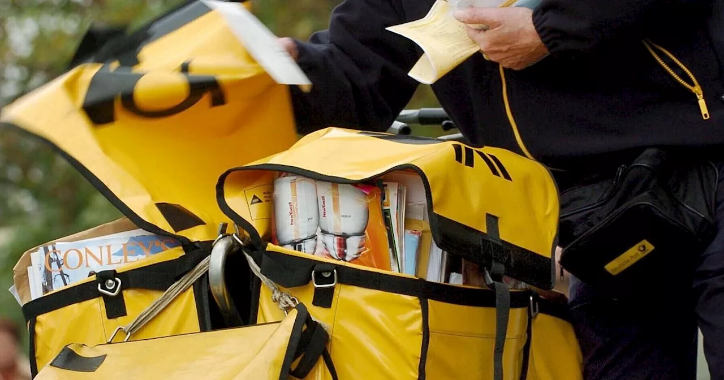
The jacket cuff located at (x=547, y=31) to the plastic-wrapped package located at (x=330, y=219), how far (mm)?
Roughly 382 millimetres.
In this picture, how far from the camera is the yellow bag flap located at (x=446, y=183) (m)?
Roughly 1.611 metres.
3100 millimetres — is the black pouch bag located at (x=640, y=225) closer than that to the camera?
Yes.
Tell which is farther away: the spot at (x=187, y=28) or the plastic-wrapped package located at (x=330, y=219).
The spot at (x=187, y=28).
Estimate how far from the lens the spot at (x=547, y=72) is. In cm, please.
Roughly 182.5 centimetres.
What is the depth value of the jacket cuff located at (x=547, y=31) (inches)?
Roughly 67.3 inches.
